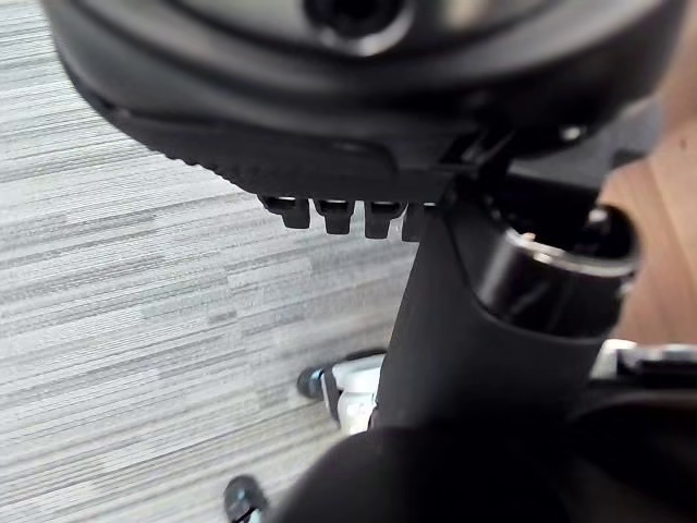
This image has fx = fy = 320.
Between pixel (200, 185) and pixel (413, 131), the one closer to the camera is pixel (413, 131).
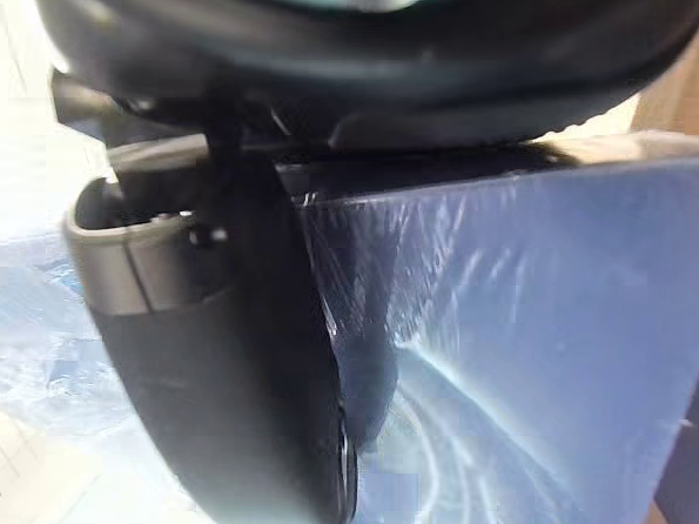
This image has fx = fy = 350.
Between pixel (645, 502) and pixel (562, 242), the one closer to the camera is pixel (562, 242).
